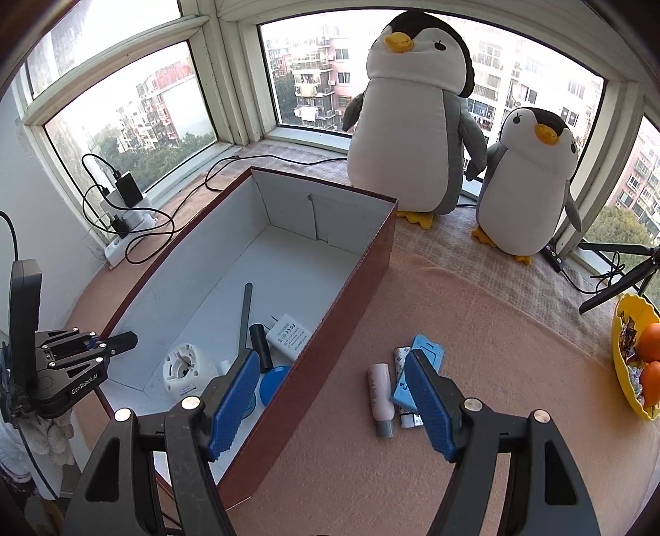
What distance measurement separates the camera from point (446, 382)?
0.083 m

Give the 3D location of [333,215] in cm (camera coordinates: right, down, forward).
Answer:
(0.2, -8.2, 28.6)

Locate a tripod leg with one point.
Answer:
[618,284]

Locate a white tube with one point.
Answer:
(400, 354)

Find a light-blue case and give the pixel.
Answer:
[429,350]

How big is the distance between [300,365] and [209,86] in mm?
620

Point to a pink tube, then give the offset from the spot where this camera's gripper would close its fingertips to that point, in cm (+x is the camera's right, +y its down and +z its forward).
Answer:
(381, 391), offset (4.5, 5.9, 8.5)

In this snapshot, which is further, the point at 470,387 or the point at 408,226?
the point at 408,226

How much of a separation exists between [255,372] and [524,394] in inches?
11.07

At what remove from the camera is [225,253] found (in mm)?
308

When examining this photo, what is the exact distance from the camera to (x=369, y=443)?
20.4 centimetres

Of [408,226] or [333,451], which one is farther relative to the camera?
[408,226]

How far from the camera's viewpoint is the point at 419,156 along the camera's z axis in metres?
0.276

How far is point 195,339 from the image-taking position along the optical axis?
272 millimetres

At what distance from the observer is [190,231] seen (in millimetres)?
241

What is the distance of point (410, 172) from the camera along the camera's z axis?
11.67 inches

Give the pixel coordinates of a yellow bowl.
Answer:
(623,371)

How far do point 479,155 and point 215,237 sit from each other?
344 mm

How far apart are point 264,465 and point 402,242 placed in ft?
1.003

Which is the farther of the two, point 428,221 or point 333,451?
point 428,221

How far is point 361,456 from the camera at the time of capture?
0.648ft

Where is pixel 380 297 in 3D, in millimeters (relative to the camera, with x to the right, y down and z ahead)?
(56, 13, 288)
